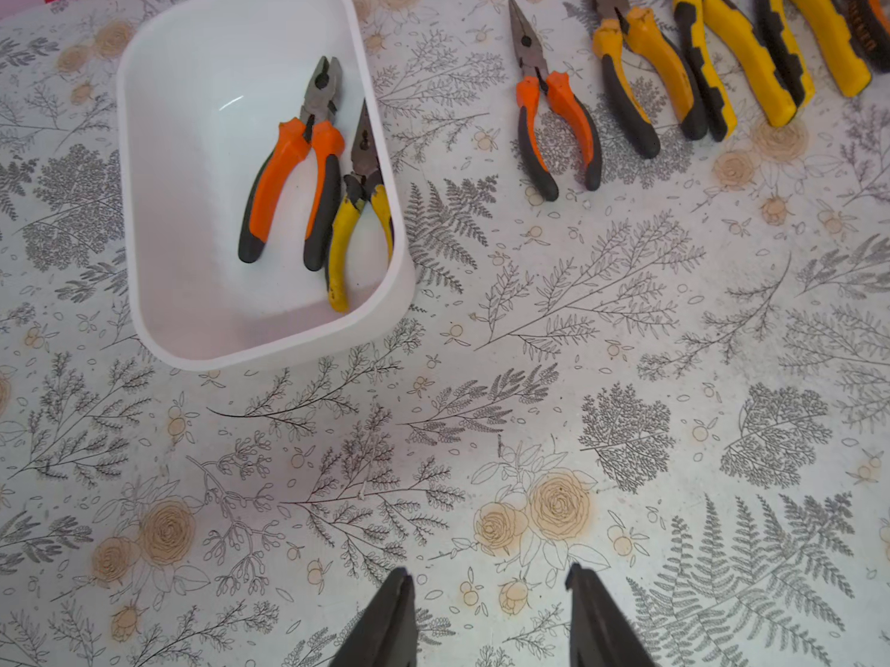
[INFO] lateral and vertical gripper move to the yellow-and-black-handled long-nose pliers @ <363, 183> (cm; count right and down as positive): (-9.8, -6.1)
[INFO] the yellow-and-black-handled long-nose pliers @ <363, 183> distance along gripper axis (cm): 24.1
